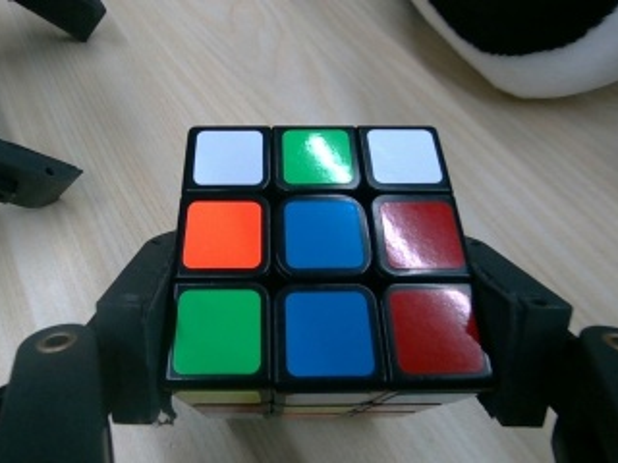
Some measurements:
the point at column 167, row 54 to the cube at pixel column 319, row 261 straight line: 17.1cm
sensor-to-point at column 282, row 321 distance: 6.9cm
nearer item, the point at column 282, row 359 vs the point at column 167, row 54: The point at column 282, row 359
